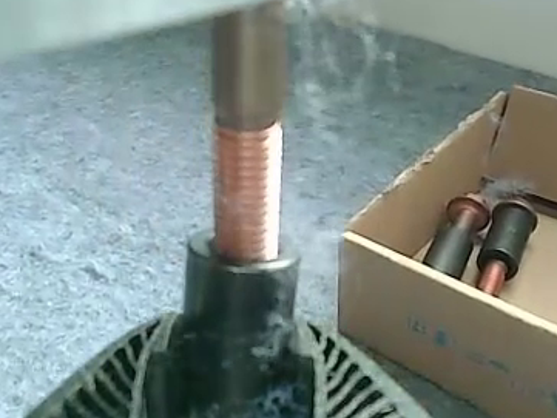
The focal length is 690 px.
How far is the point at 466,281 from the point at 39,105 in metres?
0.306

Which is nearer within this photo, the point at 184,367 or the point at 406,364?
the point at 184,367

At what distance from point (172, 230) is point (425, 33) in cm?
28.7

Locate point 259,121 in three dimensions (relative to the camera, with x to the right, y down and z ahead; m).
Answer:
(-0.003, -0.012, 0.097)

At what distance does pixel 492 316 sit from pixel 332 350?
131 mm

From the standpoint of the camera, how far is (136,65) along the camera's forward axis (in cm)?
51.1

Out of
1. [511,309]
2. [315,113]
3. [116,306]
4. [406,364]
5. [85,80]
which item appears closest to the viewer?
[511,309]

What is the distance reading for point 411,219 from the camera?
308 mm

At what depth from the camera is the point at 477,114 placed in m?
0.335

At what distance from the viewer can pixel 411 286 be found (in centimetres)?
24.7

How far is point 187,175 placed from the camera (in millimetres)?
389

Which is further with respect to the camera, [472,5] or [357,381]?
[472,5]

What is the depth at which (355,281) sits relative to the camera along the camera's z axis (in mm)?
266

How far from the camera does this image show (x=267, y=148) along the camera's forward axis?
0.099 m

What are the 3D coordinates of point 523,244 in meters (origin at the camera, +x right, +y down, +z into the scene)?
(0.108, 0.016, 0.308)

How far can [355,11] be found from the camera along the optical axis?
0.565 meters

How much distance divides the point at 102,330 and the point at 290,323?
0.650 ft

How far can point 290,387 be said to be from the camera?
0.113 metres

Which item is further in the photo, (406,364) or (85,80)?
(85,80)

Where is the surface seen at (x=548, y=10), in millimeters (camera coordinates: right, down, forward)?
(179, -132, 461)

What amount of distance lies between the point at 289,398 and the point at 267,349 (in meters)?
0.010

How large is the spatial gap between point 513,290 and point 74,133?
0.903ft

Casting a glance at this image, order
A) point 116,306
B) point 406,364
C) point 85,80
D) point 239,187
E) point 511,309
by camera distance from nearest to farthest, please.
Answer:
point 239,187
point 511,309
point 406,364
point 116,306
point 85,80
